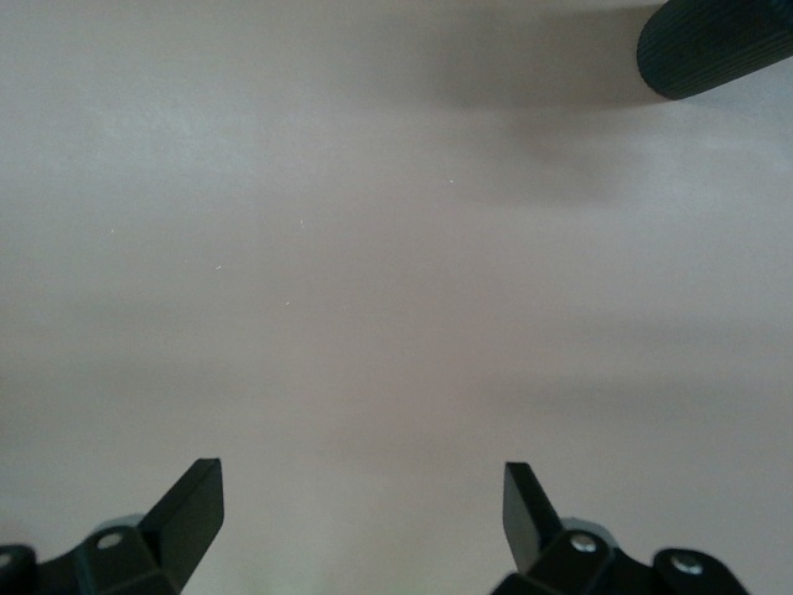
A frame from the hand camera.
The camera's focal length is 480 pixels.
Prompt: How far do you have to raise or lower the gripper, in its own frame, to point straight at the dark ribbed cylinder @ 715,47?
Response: It's 0.227 m up in the gripper's frame.

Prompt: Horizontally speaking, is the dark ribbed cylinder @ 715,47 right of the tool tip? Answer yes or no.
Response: Yes

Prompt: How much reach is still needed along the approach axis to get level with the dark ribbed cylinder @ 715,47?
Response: About 0.222 m along the axis.

